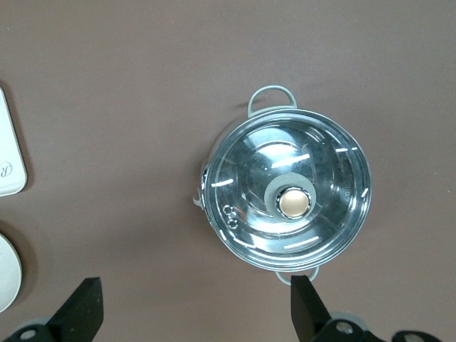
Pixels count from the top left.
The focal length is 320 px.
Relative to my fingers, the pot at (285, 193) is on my right.
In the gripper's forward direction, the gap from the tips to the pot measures 9.8in.
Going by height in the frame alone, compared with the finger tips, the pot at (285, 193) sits higher.
